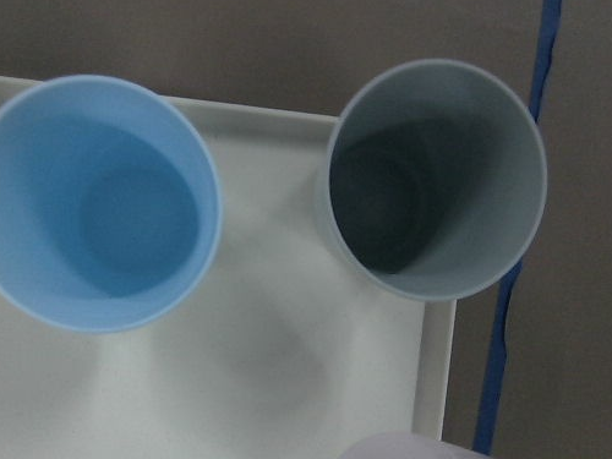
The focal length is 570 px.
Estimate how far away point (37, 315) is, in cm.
17.1
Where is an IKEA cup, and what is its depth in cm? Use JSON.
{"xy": [430, 202], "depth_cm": 26.2}
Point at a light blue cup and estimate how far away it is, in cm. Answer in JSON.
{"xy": [93, 203], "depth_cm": 24.9}
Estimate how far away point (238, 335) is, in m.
0.265
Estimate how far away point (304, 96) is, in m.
0.264
